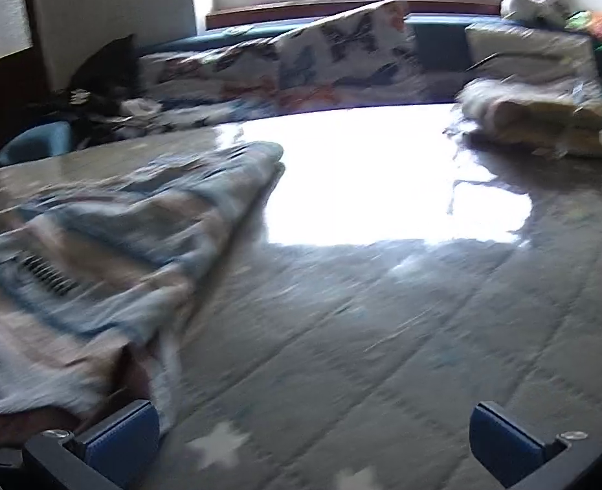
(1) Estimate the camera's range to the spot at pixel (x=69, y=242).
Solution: 29.1 cm.
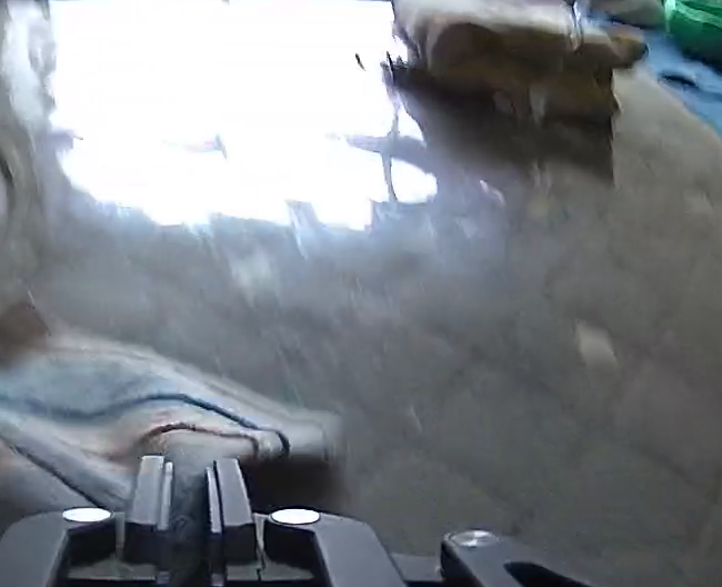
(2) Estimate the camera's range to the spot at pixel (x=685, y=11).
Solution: 176.3 cm.
